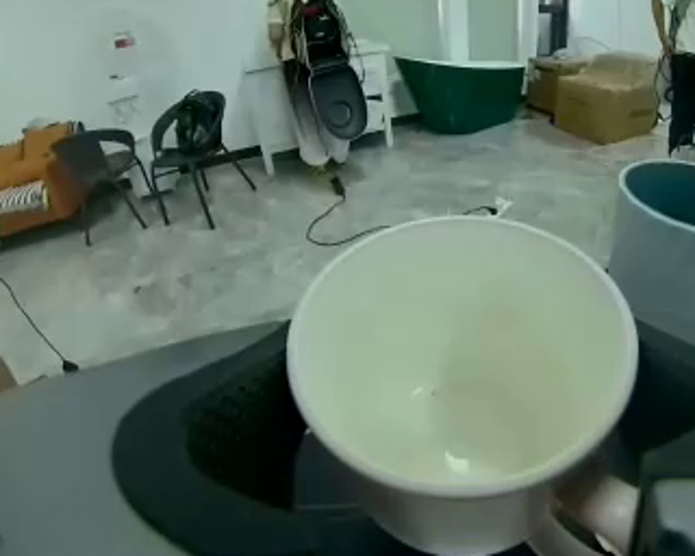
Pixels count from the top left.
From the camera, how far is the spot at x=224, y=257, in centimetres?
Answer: Close to 168.4 cm.
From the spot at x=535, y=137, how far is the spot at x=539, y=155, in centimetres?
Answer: Somewhere around 35.3 cm.
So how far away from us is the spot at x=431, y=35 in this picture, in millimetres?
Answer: I'd estimate 2277 mm.
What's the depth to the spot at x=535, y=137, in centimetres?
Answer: Roughly 206.1 cm.
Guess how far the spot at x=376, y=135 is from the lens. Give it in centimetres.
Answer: Its depth is about 255.1 cm.
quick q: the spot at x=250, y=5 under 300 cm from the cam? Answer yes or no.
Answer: Yes.
